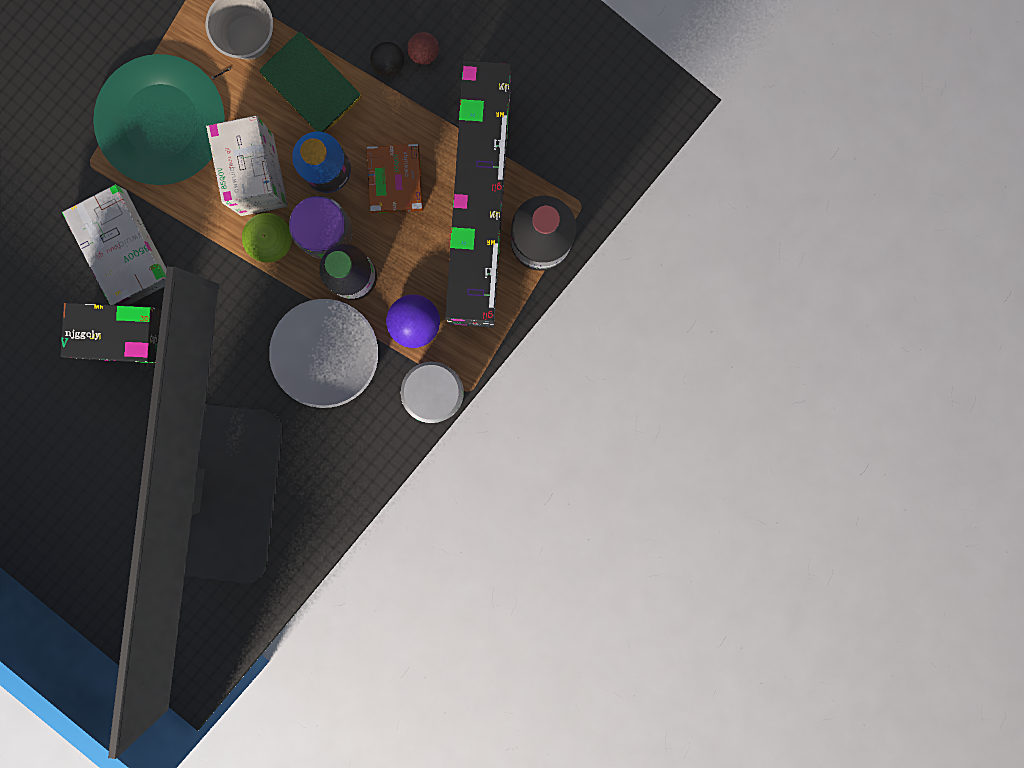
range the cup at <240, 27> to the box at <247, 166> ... 0.26 m.
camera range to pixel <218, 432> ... 2.44 m.
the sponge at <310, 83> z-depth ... 2.43 m.
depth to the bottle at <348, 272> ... 2.23 m.
